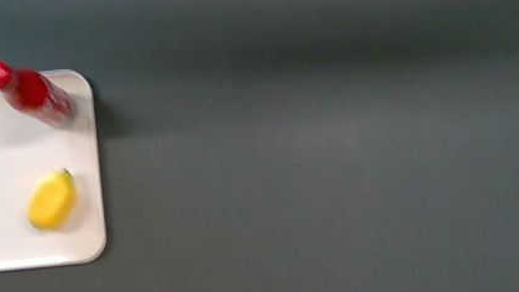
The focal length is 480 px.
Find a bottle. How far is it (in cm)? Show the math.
Pixel: (25, 87)
Endpoints: (17, 109), (35, 72)
Size in pixels = sqrt((35 - 17)^2 + (109 - 72)^2) = 41 px
True size: about 4.9 cm
Distance = focal length * true size / size in pixels = 480 * 4.9 / 41 = 57.4 cm
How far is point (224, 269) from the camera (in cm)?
67.3
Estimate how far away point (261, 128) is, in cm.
68.2
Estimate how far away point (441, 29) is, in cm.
69.3
